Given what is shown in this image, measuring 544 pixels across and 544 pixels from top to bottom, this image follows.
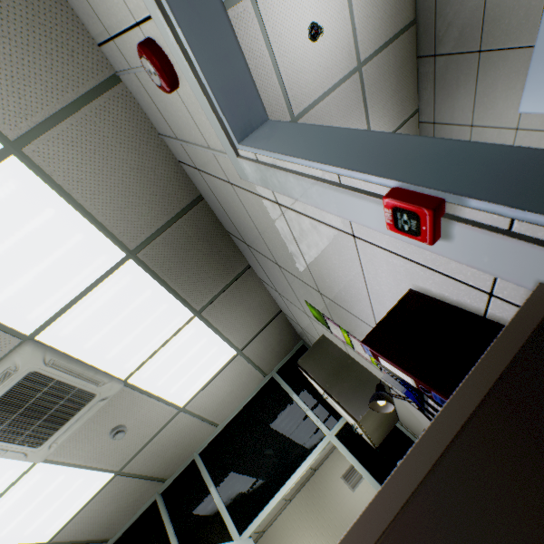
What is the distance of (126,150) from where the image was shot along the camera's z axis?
2.16 m

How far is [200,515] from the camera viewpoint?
3714 mm

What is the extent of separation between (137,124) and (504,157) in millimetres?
2251

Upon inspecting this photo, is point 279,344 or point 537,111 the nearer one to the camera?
point 537,111

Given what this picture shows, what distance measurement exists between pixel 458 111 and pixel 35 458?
235 inches

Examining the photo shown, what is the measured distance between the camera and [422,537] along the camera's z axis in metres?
0.52

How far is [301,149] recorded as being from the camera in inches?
43.0

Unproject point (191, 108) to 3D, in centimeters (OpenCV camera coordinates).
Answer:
(-39, -80, 145)

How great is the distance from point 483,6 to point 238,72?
10.6 ft

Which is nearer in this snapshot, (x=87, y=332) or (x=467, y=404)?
(x=467, y=404)

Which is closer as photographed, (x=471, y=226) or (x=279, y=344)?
(x=471, y=226)

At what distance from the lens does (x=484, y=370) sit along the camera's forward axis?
1.89 feet

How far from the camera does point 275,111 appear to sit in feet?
8.99

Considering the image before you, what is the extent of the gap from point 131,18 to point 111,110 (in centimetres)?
90

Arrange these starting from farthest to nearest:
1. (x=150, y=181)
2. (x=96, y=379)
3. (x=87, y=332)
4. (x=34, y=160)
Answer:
(x=96, y=379) → (x=87, y=332) → (x=150, y=181) → (x=34, y=160)

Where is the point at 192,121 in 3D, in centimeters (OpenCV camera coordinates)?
(-42, -80, 156)

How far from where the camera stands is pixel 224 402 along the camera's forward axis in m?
4.16

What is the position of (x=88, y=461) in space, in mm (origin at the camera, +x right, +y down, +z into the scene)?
(-1998, 2072, 3149)

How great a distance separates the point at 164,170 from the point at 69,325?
4.95 feet

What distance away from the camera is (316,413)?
3.93m

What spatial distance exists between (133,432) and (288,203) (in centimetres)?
340

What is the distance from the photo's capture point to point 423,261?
93 cm

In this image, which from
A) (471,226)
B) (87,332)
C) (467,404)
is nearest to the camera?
(467,404)
